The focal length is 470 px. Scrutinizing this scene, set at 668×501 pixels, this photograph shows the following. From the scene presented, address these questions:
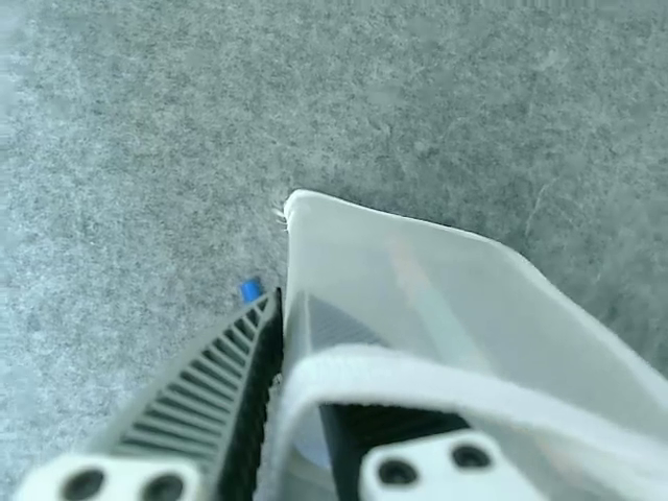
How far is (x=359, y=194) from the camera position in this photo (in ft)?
0.853

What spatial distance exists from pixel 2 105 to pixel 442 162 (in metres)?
0.236

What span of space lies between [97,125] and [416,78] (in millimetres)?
174

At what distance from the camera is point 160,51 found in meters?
0.253

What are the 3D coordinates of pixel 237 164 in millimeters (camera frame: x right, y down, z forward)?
(-52, -48, 255)

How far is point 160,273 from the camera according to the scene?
25.1 cm

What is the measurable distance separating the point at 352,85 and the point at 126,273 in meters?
0.159

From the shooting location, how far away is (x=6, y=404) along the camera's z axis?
0.804 ft

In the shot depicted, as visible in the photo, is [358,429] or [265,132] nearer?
[358,429]

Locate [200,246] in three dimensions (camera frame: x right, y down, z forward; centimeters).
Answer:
(-7.1, -0.3, 25.3)

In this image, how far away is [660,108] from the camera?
274 millimetres

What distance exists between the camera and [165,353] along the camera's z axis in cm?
25.2

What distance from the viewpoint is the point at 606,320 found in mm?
271

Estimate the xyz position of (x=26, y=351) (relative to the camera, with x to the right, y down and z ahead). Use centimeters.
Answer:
(-15.9, 5.1, 24.5)

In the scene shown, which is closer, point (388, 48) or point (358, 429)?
point (358, 429)

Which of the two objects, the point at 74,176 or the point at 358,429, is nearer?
the point at 358,429

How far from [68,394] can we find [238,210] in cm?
13.1

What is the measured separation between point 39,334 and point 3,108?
120 millimetres

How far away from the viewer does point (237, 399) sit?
0.093 metres

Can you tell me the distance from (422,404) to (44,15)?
0.915ft

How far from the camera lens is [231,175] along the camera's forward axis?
25.4cm
